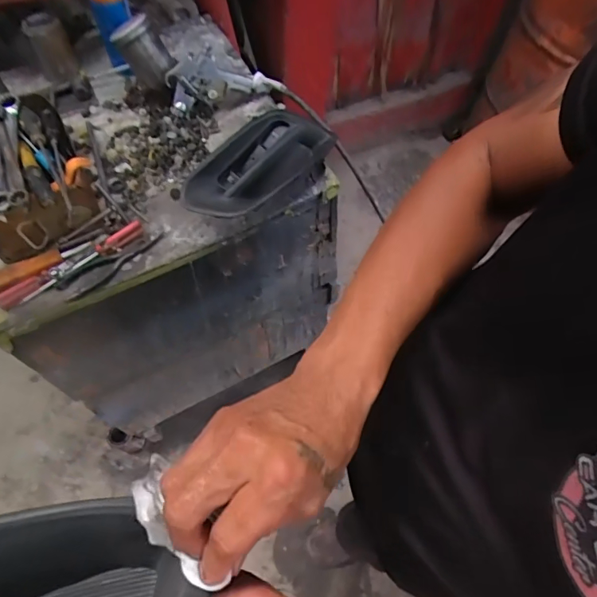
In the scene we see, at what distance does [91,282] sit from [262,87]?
18.81 inches

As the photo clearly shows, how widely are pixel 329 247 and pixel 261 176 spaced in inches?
10.02

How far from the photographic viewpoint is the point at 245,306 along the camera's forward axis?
0.960 meters

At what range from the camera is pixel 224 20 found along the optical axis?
1.107 metres

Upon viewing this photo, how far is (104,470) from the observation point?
1261mm

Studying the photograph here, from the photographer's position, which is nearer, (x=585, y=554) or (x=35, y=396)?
(x=585, y=554)

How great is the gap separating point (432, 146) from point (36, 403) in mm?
1658

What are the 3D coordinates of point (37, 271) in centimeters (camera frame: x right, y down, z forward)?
(-39.4, -4.1, 67.7)

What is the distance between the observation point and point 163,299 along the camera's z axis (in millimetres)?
803

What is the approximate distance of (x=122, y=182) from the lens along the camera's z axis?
0.787 metres

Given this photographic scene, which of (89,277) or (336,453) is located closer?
(336,453)

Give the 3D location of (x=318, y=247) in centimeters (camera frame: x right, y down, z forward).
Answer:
(4.0, -10.3, 91.8)

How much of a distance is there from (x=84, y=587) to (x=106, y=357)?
61.5cm

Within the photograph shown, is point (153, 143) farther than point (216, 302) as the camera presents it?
No

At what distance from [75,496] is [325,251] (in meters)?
0.988

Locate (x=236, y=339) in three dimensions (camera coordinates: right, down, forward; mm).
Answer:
(-147, 96, 1054)

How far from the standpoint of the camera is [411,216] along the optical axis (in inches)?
14.09

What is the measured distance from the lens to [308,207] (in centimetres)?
79.1

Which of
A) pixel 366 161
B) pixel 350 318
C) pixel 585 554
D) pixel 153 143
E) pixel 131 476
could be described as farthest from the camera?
pixel 366 161

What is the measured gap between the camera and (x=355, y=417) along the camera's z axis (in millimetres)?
280

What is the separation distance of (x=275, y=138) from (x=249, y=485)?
66.5 centimetres

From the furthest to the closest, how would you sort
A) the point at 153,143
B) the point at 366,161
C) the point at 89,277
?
the point at 366,161, the point at 153,143, the point at 89,277

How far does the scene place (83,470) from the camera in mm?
1256
